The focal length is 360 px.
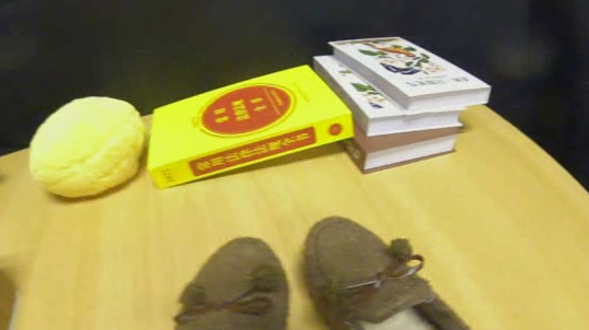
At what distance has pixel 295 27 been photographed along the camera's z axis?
645mm

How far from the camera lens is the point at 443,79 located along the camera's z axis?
1.583 ft

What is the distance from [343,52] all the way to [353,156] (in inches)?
9.01

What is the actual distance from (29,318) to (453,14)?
98.3cm

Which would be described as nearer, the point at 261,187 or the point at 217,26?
the point at 261,187

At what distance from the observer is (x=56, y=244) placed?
1.143 ft

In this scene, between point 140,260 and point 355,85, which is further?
point 355,85

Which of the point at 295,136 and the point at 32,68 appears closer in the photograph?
the point at 295,136

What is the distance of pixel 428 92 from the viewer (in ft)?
1.450

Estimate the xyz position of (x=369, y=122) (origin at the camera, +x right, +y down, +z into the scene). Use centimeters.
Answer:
(9.5, -6.0, 44.2)

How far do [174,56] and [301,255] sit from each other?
0.486m

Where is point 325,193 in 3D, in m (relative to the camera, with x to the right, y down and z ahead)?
(0.038, 0.038, 0.426)

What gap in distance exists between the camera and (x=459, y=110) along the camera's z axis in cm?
46.9

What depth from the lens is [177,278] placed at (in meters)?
0.319

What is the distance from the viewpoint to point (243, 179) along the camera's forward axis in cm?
45.1

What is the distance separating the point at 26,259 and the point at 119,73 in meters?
0.438

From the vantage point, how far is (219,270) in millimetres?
263
